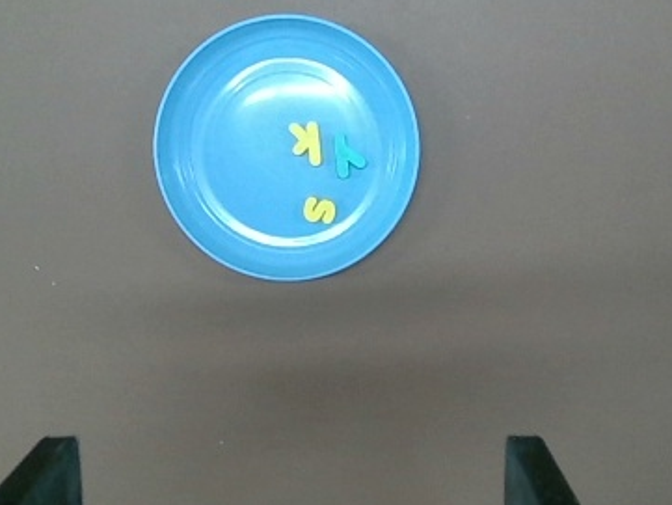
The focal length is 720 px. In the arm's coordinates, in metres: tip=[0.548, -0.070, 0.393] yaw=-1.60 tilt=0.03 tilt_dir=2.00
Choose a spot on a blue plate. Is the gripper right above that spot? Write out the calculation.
Blue plate: at (287, 151)
Spot straight below the gripper: (342, 209)
Error right in the image: about -0.041 m
Error up in the image: about 0.045 m
Image right, in the arm's axes = (cos(yaw), sin(yaw)) = (cos(-1.60), sin(-1.60)) = (-0.029, -1.000)
Image up, in the arm's axes = (-sin(yaw), cos(yaw)) = (1.000, -0.029)
Move = error right * image right + error up * image up = -0.041 * (-0.029, -1.000) + 0.045 * (1.000, -0.029) = (0.046, 0.040) m
New position = tip + move = (0.548, -0.070) + (0.046, 0.040) = (0.594, -0.030) m
Length of the move = sqrt(0.046^2 + 0.040^2) = 0.061 m
Lined up (within 0.02 m)? 0.061 >= 0.02, so no
